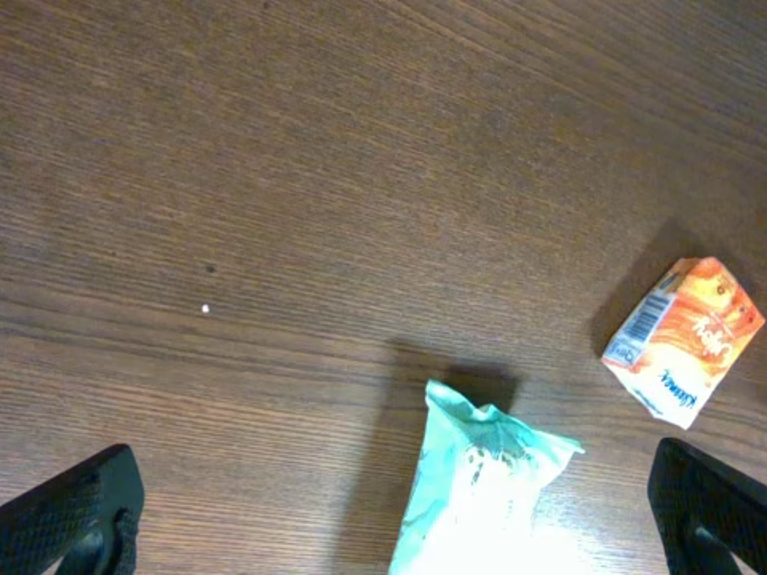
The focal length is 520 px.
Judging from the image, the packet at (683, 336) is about 3.1 inches long.
